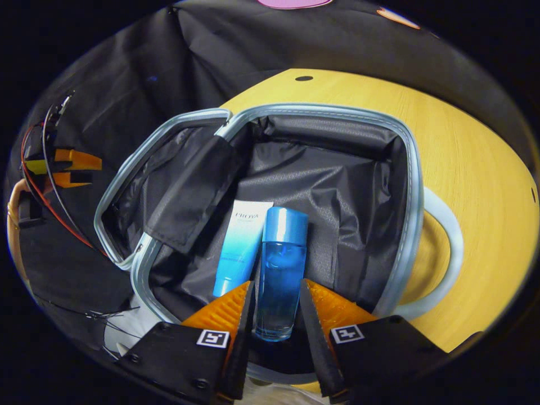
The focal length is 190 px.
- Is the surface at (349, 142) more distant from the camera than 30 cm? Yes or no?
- No.
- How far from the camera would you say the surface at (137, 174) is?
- Around 25.9 cm.
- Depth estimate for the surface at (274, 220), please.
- Around 13.9 cm.
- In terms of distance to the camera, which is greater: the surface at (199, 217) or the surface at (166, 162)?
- The surface at (166, 162).
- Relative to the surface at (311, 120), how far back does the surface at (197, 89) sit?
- Around 54.0 cm.
